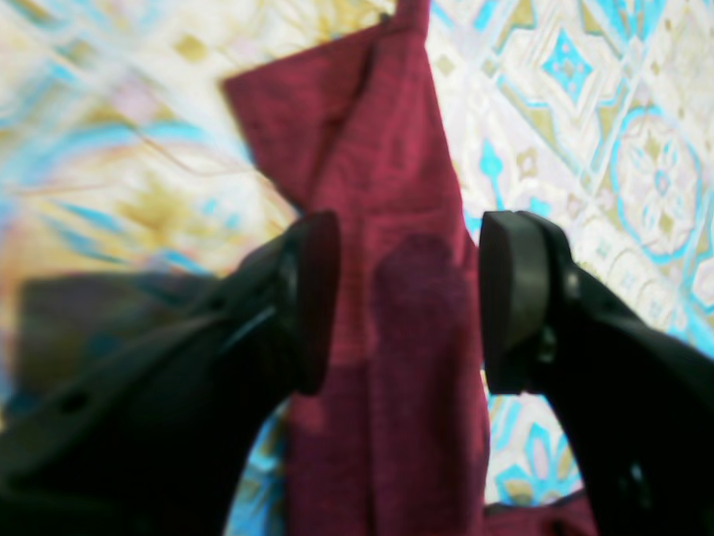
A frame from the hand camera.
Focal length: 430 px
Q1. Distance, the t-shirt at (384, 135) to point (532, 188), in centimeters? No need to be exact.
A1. around 8 cm

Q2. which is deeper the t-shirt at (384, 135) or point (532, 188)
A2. point (532, 188)

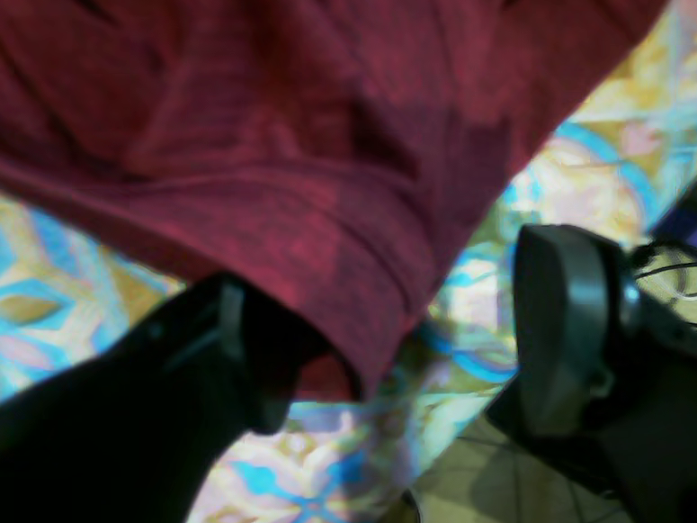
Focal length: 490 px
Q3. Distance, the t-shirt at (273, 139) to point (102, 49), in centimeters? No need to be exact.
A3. around 5 cm

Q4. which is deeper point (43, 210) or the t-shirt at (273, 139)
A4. point (43, 210)

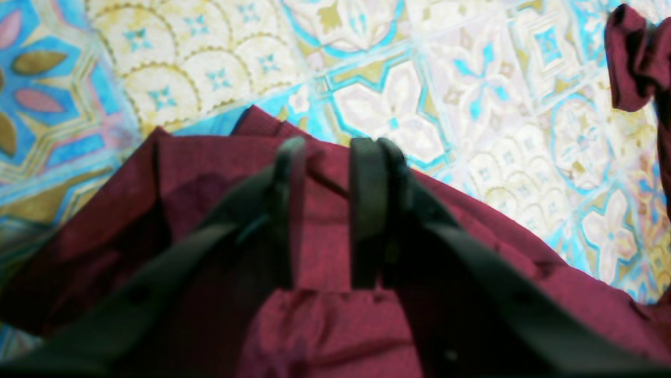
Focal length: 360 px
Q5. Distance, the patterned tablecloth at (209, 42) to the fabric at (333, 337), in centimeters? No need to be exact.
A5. around 16 cm

